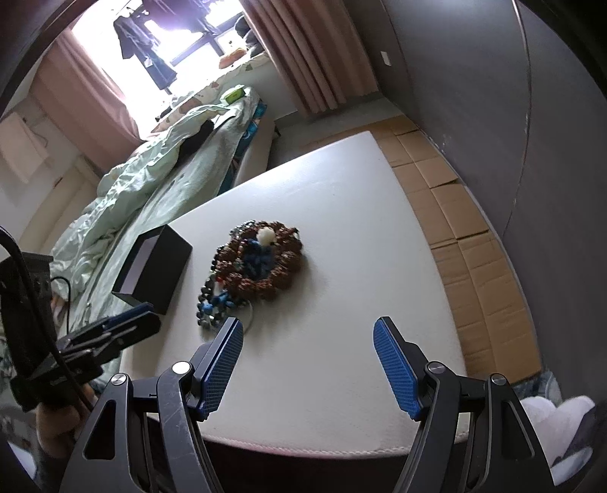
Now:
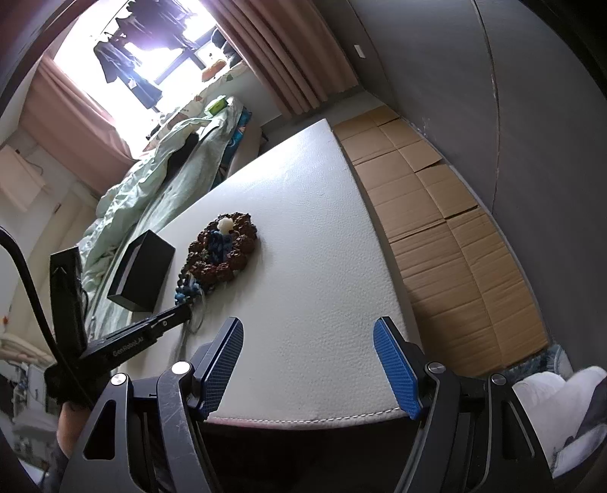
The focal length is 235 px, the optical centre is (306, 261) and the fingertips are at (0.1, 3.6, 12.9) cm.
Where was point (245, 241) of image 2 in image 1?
[293, 259]
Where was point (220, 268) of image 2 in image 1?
[262, 285]
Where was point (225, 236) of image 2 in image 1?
[264, 247]
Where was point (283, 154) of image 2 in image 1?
[325, 163]
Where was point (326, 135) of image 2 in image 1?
[374, 151]
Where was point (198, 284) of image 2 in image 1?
[229, 296]
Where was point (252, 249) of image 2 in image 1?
[298, 267]
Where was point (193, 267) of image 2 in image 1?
[228, 280]
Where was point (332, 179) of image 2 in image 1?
[387, 199]
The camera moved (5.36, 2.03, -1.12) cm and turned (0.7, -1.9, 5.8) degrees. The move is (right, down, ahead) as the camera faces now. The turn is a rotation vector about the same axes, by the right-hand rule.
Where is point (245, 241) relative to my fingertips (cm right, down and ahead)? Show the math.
Match in image 1: (293, 259)
Lens distortion: small
Corrected for the turn = (293, 259) rotated by (-0.7, 1.9, -5.8) degrees = (301, 263)
Shift in x = 301 - 245 = 56 px
Pixels from centre = 301 - 306 = -5 px
Depth = (focal length × move right - pixels from centre × move ahead) / shift = (235 × 5.36 - (-5) × (-1.12)) / 56 = (1259.6 - 5.6) / 56 = 1254 / 56 = 22.4 cm
Right of the camera ≈ -6.0 cm
Down from the camera ≈ -2.0 cm
From the fingertips = (right, down, depth) - fingertips = (-6.0, -2.0, 22.4) - (0.1, 3.6, 12.9) = (-6.1, -5.6, 9.5) cm
Between the fingers? no
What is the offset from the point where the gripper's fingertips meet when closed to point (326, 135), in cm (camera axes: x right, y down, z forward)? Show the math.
Match in image 1: (374, 151)
Lens distortion: too large to triangulate
Estimated depth ≈ 27.3 cm
Right of the camera ≈ 2.6 cm
Down from the camera ≈ -16.4 cm
From the fingertips = (right, down, depth) - fingertips = (2.6, -16.4, 27.3) - (0.1, 3.6, 12.9) = (2.5, -20.0, 14.4) cm
Between the fingers? no
